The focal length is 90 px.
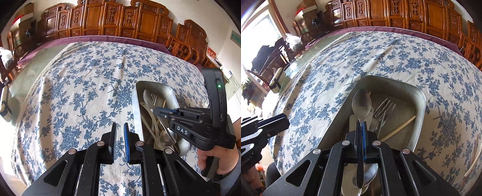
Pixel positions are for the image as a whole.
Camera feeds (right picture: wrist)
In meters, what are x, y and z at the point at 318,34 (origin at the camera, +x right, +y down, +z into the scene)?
(-0.724, -1.155, 1.168)

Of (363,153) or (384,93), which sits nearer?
(363,153)

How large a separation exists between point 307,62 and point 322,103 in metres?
0.343

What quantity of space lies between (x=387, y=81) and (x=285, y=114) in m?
0.328

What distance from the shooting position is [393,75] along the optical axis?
0.743 ft

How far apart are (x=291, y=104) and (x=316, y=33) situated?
1557 mm

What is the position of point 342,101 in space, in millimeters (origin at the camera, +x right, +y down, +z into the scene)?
(-43, -1, 218)

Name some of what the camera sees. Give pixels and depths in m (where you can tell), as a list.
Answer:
- wooden chopstick (399, 128): 0.151 m
- metal tray (422, 104): 0.125 m
- white plastic fork (473, 164)
- small case (277, 79)

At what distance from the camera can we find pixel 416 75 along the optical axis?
0.210 meters

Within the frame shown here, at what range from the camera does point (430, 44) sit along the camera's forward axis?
28.7 centimetres

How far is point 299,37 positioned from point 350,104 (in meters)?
1.828

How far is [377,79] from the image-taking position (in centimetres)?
16.4

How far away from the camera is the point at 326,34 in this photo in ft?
3.741

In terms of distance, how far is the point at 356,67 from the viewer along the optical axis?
0.905 ft

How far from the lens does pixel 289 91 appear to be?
31.4 cm

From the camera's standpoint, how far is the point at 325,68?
1.052ft

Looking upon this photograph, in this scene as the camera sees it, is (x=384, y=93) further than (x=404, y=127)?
Yes

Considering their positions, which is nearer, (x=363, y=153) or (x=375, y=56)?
(x=363, y=153)
